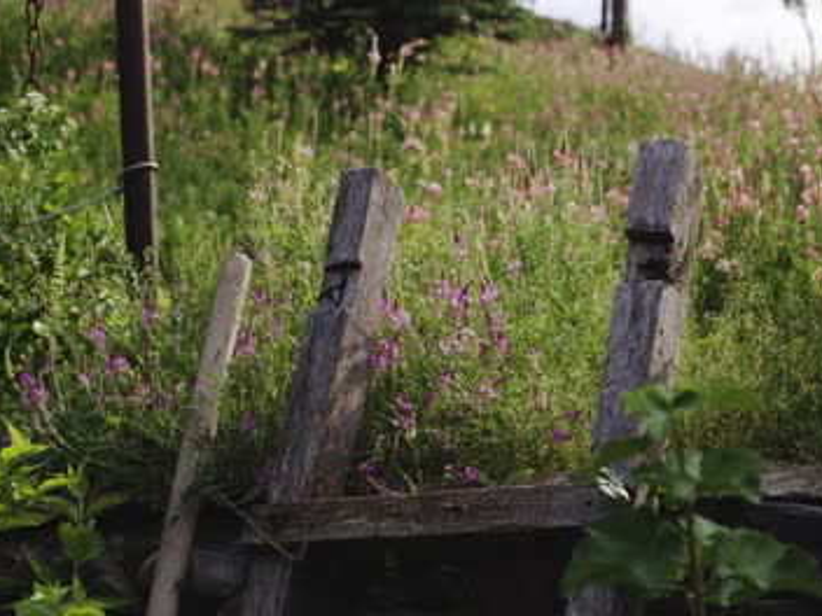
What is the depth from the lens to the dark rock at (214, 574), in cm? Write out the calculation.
Edges: (188, 571), (247, 571)
Real span across the view ≈ 17.4 cm
Apparent span = 247 - 188 = 59 px
Focal length ≈ 1120 px
Distance = focal length × real span / apparent span = 1120 × 17.4 / 59 = 330.3 cm
